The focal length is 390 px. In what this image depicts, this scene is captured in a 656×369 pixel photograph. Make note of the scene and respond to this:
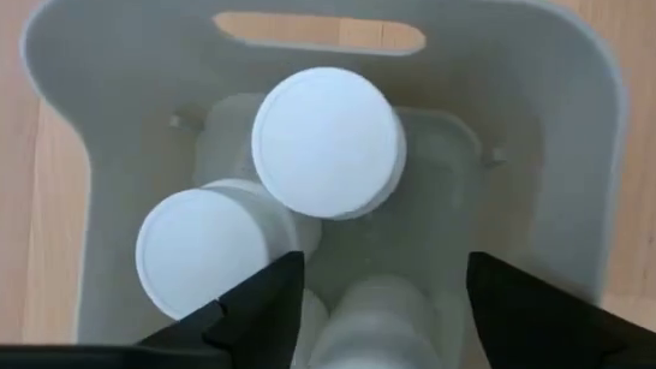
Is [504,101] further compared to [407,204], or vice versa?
[407,204]

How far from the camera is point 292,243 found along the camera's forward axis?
10.9cm

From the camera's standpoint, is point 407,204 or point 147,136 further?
point 407,204

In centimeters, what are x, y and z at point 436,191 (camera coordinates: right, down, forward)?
(4.5, 0.3, 16.1)

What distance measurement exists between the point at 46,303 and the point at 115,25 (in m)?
0.149

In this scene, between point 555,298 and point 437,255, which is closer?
point 555,298

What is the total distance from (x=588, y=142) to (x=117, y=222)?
0.135 m

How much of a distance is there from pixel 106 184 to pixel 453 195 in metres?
0.127

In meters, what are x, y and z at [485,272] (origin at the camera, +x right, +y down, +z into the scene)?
(0.037, 0.021, 0.090)

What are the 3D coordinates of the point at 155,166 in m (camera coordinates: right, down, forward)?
(-0.062, -0.006, 0.142)

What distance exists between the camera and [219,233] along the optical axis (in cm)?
9.6

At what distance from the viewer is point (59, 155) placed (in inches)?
7.30

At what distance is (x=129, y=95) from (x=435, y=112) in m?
0.113

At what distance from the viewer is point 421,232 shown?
0.161 metres

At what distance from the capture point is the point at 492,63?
11.2cm

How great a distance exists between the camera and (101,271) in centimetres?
11.6

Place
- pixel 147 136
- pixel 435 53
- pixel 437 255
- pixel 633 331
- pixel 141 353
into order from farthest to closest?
pixel 437 255
pixel 147 136
pixel 435 53
pixel 633 331
pixel 141 353

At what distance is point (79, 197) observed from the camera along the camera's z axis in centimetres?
18.3

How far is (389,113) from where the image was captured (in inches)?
3.61

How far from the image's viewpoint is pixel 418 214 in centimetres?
16.2

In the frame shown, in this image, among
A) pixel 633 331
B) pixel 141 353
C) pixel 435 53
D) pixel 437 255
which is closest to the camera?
pixel 141 353

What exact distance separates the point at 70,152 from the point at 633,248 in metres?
0.249

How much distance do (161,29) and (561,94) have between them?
10.9 cm
